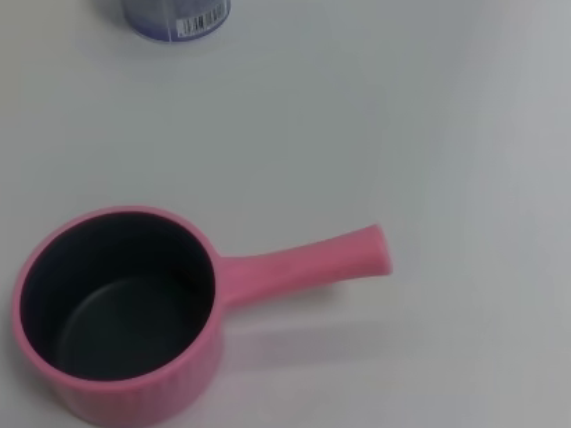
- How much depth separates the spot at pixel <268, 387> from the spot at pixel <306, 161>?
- Around 7.8 cm deeper.
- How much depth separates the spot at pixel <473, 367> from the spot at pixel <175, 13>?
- Around 10.7 cm deeper.
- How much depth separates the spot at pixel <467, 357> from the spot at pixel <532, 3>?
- Around 14.3 cm deeper.
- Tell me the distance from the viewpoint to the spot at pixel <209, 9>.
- I'd say 49.3 cm.
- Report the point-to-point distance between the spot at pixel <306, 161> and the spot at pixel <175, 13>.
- ~12.0 cm
